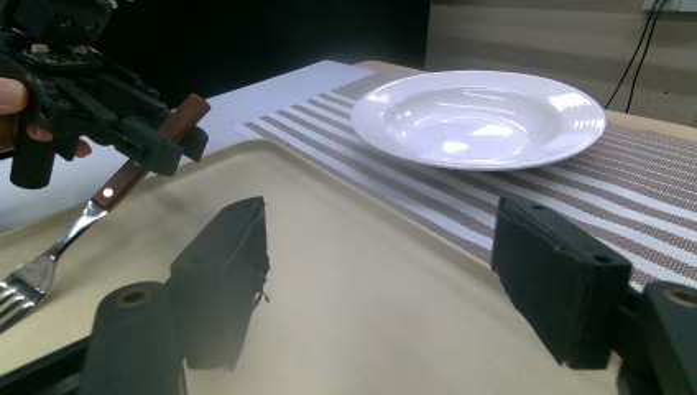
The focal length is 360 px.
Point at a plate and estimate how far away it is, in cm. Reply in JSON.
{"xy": [477, 116], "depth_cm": 36.2}
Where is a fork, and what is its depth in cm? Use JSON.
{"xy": [124, 186], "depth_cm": 23.2}
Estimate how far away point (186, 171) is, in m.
0.329
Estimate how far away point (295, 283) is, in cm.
21.3
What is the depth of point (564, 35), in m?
1.232
